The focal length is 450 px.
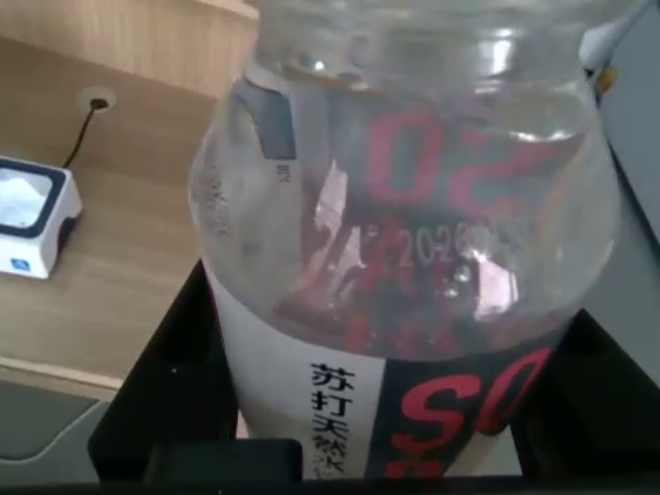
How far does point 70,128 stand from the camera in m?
0.622

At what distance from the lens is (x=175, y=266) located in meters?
0.554

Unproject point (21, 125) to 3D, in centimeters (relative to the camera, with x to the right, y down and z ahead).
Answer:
(-42.3, -16.7, 59.9)

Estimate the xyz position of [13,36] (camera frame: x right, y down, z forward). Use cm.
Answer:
(-49.7, -33.1, 68.4)

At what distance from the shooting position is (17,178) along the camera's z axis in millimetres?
496

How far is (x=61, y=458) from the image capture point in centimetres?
86.4

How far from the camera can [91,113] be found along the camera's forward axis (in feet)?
2.122

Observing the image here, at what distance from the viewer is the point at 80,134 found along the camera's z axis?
2.038 feet

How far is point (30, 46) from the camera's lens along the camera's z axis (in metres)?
0.688

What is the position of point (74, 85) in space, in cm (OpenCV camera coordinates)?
(-38.7, -24.5, 66.6)

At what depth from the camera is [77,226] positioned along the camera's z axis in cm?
54.6

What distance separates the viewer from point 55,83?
662 millimetres
